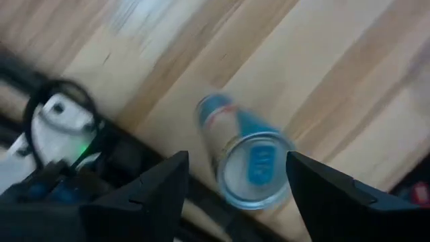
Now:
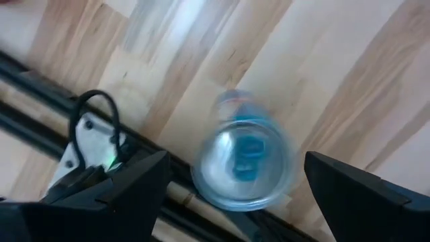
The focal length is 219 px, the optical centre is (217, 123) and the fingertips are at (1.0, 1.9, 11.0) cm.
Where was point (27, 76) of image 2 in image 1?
out of view
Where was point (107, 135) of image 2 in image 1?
[80, 122]
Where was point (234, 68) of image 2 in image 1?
[224, 69]
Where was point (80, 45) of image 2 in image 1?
[53, 13]
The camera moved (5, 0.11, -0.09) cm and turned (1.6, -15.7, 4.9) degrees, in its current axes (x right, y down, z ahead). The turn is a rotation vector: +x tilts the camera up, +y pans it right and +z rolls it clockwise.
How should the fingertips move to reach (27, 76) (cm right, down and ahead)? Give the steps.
Match in image 1: out of view, so can't triangulate
Depth by eye ≈ 23.2 cm
Right of the camera ≈ -20.4 cm
Down from the camera ≈ -5.1 cm
From the fingertips = (right, down, depth) - fingertips = (-20.4, -5.1, 23.2) - (1.0, 1.9, 11.0) = (-21.4, -7.0, 12.2) cm
Between the fingers? no
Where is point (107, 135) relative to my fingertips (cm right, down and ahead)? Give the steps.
Match in image 1: (80, 122)
Lens distortion: small
Without the rotation = (80, 122) rotated by (-1.6, 15.7, -4.9) degrees = (153, 136)
Disparity in x = 153 - 107 = 46 px
Pixels from centre = 153 - 217 = -64 px
Depth = (focal length · move right - pixels from centre · move ahead) / disparity = (219 · 5 - (-64) · (-0.09)) / 46 = (1095 - 5.76) / 46 = 1089.24 / 46 = 23.7 cm
Right of the camera = (x - centre x) · depth / focal length = (107 - 217) · 23.7 / 219 = -11.9 cm
Down from the camera = (y - centre y) · depth / focal length = (135 - 123) · 23.7 / 219 = 1.3 cm
From the fingertips = (right, down, depth) - fingertips = (-11.9, 1.3, 23.7) - (1.0, 1.9, 11.0) = (-12.9, -0.6, 12.7) cm
Between the fingers? no
